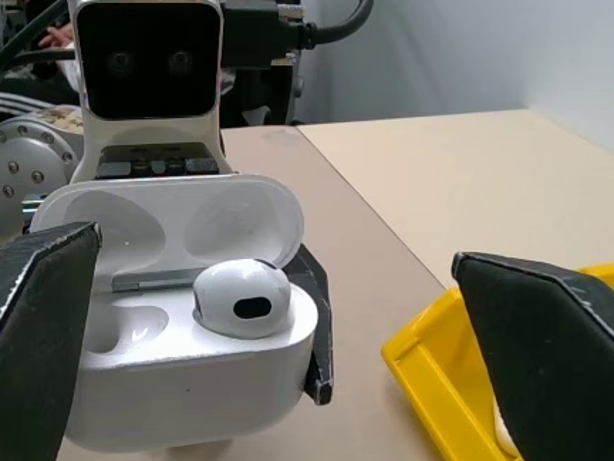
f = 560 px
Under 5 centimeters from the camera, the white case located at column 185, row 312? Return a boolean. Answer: false
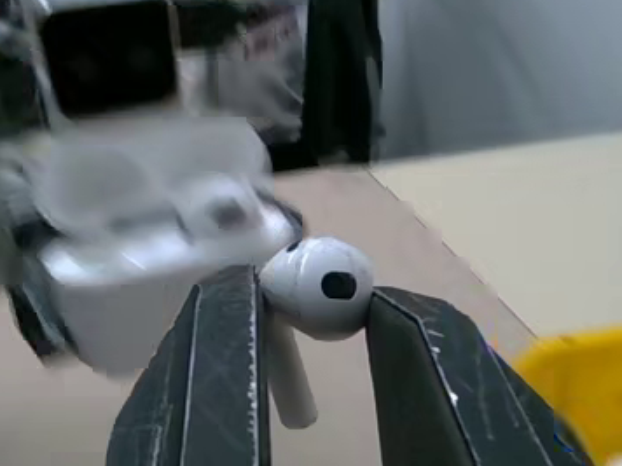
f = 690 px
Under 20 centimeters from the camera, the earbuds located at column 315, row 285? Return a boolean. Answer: true
